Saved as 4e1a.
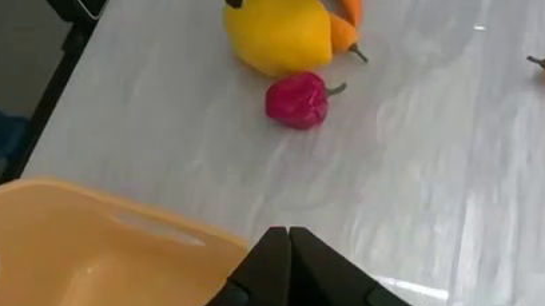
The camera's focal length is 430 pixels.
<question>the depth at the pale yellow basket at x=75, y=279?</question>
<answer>roughly 23.2 centimetres</answer>
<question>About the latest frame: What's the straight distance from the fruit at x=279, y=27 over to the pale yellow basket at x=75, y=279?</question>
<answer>roughly 17.8 centimetres</answer>
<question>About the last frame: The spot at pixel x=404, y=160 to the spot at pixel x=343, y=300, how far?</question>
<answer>roughly 18.7 centimetres</answer>
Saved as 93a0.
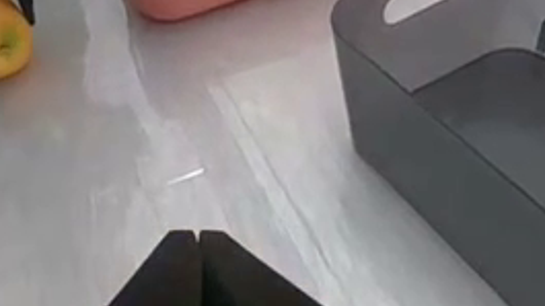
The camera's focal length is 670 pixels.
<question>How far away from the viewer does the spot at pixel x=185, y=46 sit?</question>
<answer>roughly 44.9 centimetres</answer>
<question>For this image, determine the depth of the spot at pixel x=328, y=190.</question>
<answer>roughly 36.1 centimetres</answer>
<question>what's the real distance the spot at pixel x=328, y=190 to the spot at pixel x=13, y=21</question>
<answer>roughly 23.3 centimetres</answer>
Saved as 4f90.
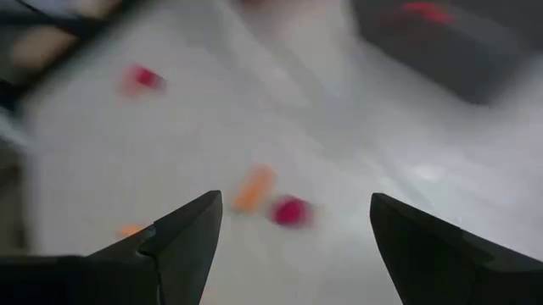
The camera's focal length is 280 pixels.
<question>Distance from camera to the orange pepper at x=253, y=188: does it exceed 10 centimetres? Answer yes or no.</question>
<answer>yes</answer>
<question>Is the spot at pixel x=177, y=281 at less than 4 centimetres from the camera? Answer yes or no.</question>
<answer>no</answer>
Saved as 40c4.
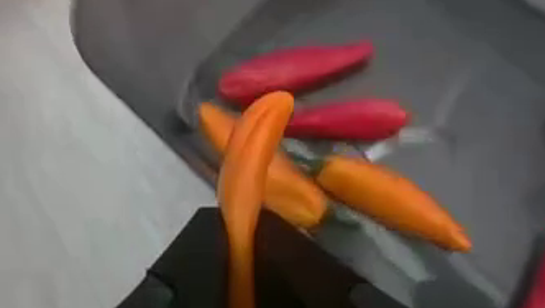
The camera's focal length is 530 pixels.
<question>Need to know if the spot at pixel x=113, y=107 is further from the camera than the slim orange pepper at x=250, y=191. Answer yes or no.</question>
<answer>yes</answer>
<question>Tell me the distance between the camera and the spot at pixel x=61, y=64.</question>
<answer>roughly 21.8 centimetres</answer>
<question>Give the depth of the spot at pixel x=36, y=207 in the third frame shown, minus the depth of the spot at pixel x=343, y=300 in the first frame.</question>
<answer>34.7 centimetres</answer>
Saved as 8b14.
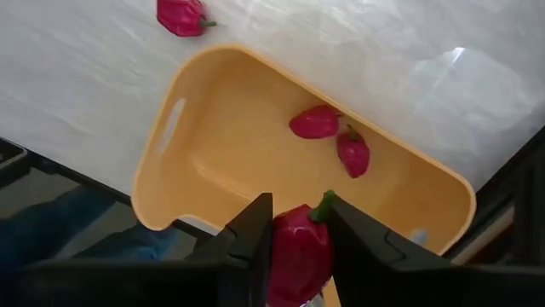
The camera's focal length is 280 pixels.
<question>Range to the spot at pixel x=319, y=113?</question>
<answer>roughly 22.1 centimetres</answer>
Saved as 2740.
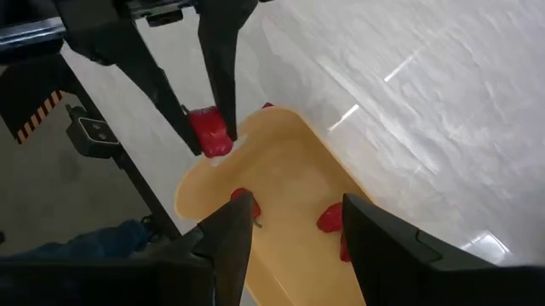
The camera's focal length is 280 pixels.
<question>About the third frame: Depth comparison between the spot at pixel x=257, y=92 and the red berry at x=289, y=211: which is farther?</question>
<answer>the spot at pixel x=257, y=92</answer>
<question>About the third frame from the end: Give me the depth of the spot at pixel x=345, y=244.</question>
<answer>roughly 19.7 centimetres</answer>
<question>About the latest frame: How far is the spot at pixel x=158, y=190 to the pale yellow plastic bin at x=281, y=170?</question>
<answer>roughly 16.3 centimetres</answer>
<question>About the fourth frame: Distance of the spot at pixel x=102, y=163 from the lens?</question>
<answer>roughly 20.7 centimetres</answer>
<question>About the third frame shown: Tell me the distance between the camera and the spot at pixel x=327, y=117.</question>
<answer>roughly 30.1 centimetres</answer>
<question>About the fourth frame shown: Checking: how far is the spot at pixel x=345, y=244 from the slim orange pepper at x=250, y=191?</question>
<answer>roughly 10.1 centimetres</answer>
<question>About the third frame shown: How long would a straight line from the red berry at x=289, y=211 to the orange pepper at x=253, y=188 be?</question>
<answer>roughly 6.0 centimetres</answer>
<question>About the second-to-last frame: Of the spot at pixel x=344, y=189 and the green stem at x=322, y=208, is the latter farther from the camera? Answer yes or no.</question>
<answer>no</answer>
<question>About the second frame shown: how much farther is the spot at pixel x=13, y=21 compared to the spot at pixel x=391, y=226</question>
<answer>roughly 7.6 centimetres</answer>
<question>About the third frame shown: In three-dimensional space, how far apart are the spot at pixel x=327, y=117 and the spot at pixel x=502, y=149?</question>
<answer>roughly 15.7 centimetres</answer>
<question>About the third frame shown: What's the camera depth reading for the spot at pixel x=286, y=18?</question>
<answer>roughly 37.2 centimetres</answer>
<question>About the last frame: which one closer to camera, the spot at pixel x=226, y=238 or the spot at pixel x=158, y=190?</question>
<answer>the spot at pixel x=226, y=238</answer>
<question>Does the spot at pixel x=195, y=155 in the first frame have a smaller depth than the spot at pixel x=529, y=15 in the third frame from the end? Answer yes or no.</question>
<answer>no</answer>
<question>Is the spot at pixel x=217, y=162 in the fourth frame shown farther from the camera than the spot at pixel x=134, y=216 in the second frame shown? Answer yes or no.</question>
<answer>no</answer>
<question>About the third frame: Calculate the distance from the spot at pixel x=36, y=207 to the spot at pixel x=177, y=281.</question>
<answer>roughly 48.6 centimetres</answer>
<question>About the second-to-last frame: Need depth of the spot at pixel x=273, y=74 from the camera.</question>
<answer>roughly 22.4 centimetres</answer>
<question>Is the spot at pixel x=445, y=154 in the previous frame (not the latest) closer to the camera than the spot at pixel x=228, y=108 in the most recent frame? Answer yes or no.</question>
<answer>no</answer>
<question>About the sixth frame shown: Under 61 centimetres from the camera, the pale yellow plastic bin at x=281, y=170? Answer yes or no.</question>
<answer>yes</answer>
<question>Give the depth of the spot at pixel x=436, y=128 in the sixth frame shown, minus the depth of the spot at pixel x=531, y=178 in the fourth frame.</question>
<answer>8.2 centimetres</answer>
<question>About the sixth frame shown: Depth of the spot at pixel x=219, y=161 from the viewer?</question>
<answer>roughly 26.6 centimetres</answer>
